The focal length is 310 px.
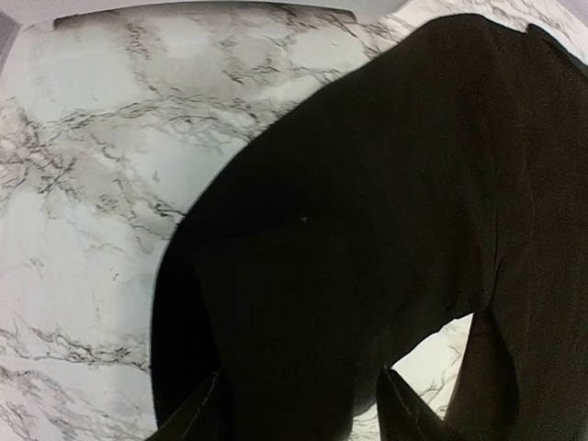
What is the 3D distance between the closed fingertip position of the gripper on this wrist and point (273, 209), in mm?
100

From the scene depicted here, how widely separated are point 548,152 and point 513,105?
5.9cm

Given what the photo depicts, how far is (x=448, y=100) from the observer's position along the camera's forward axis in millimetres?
196

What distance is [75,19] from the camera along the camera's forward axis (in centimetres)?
16.0

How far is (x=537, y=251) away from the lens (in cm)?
20.7

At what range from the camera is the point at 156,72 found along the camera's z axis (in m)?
0.172

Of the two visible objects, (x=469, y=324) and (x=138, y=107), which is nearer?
(x=138, y=107)

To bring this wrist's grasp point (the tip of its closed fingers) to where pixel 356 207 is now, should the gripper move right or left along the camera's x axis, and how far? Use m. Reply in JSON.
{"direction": "right", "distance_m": 0.032}

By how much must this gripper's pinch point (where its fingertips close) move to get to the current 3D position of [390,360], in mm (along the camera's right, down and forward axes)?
(58, 35, 92)

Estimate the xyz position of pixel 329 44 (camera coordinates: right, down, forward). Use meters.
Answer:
(0.021, -0.127, 0.190)

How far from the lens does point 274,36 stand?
0.604ft

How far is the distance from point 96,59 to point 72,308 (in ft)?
0.563

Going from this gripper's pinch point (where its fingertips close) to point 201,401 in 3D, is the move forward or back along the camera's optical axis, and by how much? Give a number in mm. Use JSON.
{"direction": "back", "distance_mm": 21}

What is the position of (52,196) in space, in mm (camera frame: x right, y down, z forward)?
(-164, -20, 160)

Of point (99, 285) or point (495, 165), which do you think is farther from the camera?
point (495, 165)

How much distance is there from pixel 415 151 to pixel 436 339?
0.439 feet

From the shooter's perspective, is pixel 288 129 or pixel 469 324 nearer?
pixel 288 129

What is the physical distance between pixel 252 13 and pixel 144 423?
0.974 ft

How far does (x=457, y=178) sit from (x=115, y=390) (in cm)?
27.7

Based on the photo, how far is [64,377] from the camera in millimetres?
158

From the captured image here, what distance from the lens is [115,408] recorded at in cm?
16.4

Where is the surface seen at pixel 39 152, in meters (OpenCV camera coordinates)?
(-0.179, -0.052, 0.158)

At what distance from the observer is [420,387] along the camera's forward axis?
0.649 ft

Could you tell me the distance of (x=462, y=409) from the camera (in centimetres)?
20.0

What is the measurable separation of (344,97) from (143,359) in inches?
8.31
